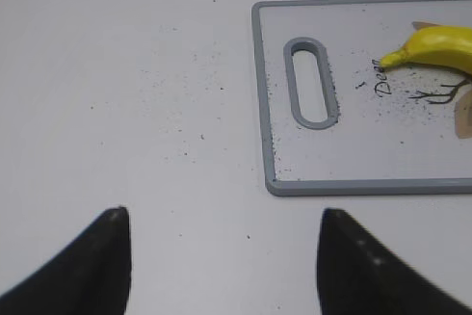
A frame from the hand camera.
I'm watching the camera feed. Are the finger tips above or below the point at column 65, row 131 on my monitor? The finger tips appear below the point at column 65, row 131 in the camera image.
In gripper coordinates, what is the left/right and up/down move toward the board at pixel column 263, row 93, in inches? The gripper should go 1.5 inches to the right and 2.2 inches down.
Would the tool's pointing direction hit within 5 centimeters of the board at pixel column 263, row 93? No.
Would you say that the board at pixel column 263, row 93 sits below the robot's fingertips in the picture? No.
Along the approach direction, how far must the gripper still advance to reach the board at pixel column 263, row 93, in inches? It's 12.1 inches.
